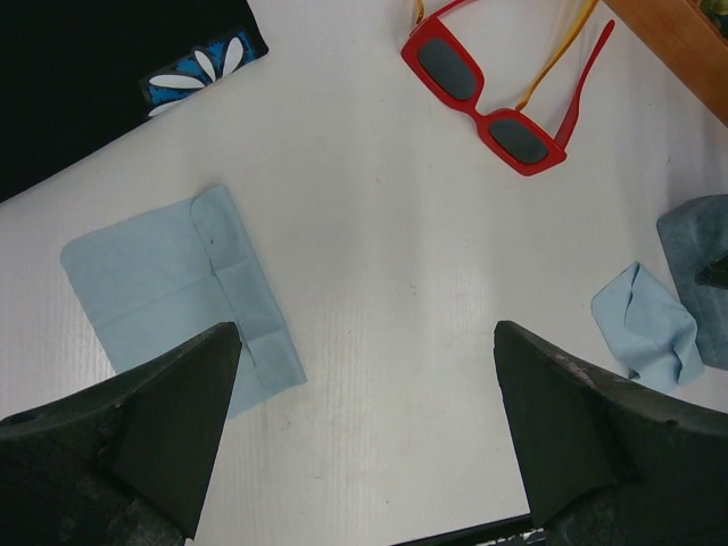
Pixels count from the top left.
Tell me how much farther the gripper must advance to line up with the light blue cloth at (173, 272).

about 3.7in

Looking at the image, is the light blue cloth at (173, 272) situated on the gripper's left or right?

left

